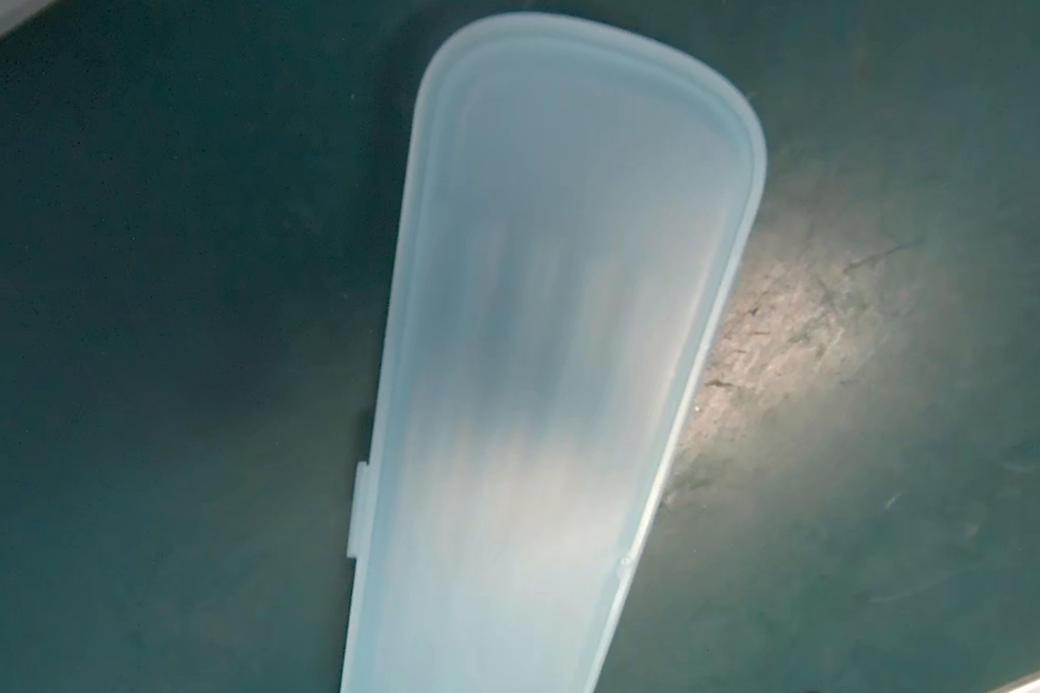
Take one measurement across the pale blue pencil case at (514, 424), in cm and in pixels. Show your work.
Actual size ≈ 7.9 cm
Edge pixels: (376, 403), (675, 449)
Size in pixels = √((675 - 376)² + (449 - 403)²) = 303 px
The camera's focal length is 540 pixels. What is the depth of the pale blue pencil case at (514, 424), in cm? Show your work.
Depth = focal length × actual size / size in pixels = 540 × 7.9 / 303 = 14.1 cm
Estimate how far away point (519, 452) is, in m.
0.140
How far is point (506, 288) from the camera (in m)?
0.125
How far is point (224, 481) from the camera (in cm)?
14.7
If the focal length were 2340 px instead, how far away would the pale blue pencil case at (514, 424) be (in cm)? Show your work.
Depth = focal length × actual size / size in pixels = 2340 × 7.9 / 303 = 61.0 cm
